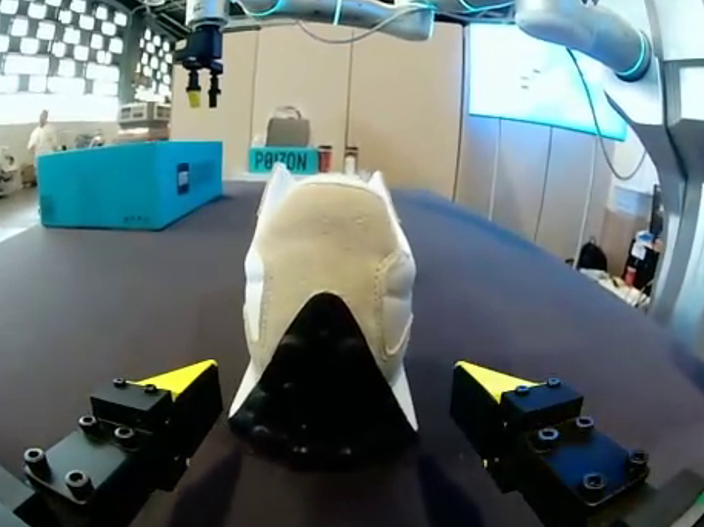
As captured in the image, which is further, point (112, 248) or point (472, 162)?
point (472, 162)

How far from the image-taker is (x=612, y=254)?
2180 mm

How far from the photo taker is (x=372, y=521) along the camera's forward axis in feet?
0.33

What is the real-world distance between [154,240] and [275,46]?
232.8 cm

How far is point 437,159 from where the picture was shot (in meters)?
2.15

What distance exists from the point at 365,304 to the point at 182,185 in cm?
52.9

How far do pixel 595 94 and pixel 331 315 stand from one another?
2.12 m

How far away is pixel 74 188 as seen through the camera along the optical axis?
39.6 centimetres

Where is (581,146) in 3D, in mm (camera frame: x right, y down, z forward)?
(1878, -906, 2026)

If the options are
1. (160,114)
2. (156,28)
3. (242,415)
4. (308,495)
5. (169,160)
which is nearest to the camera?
(308,495)

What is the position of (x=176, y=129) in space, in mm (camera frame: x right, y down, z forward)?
(-1535, -1155, 2367)

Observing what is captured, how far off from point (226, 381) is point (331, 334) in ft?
0.36

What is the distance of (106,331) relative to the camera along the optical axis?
0.20m

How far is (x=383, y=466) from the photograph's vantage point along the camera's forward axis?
131 mm

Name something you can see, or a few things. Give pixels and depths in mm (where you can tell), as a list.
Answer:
- dark table (51, 314)
- shoe (318, 283): 109 mm

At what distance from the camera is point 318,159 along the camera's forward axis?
1.74 m

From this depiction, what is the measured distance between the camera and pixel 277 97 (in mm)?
2188

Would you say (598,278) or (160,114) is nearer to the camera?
(598,278)
